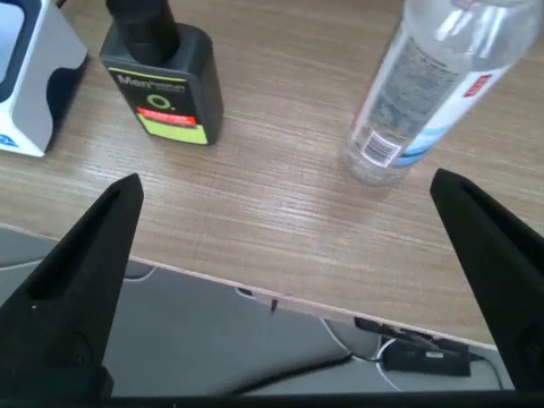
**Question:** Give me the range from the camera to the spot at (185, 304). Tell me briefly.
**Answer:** 928 millimeters, roughly.

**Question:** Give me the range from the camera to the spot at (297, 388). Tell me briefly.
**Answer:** 904 millimeters, roughly.

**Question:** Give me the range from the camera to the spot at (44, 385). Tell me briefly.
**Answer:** 56 millimeters, roughly.

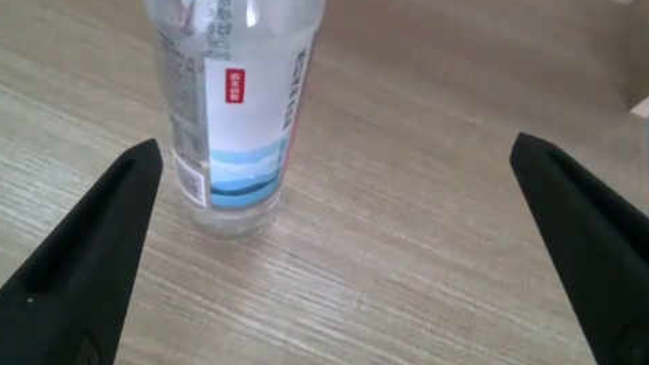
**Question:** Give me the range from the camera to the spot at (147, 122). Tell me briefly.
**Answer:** 269 millimeters, roughly.

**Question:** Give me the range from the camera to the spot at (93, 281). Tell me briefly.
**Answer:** 75 millimeters, roughly.

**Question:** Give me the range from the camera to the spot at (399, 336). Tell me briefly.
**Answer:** 238 millimeters, roughly.

